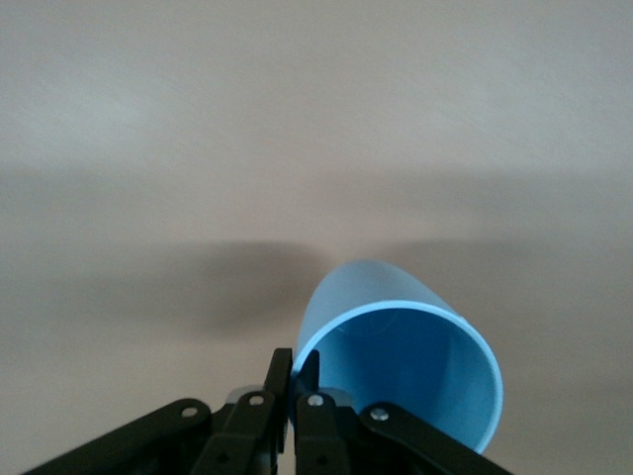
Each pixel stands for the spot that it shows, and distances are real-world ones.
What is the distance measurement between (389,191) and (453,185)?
0.051 metres

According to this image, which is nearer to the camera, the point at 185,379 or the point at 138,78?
the point at 138,78

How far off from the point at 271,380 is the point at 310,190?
0.584ft

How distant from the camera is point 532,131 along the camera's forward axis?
291 mm

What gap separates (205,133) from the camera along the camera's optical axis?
0.898ft

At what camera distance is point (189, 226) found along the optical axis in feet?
0.948

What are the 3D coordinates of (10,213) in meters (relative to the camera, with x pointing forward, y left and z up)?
(0.277, 0.225, 0.021)

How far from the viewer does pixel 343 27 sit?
0.865 ft

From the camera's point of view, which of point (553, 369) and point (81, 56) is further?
point (553, 369)

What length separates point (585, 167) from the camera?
30.1 cm

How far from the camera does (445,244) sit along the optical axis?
1.010ft

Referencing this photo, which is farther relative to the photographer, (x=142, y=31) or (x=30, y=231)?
(x=30, y=231)

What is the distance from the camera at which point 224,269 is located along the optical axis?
0.299 meters

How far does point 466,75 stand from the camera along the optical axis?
0.910ft

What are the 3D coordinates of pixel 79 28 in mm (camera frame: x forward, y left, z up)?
(252, 159, 142)

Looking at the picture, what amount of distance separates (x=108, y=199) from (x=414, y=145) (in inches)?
9.07

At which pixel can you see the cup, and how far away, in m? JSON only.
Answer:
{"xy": [409, 371], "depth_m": 0.197}

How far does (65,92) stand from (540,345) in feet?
1.395
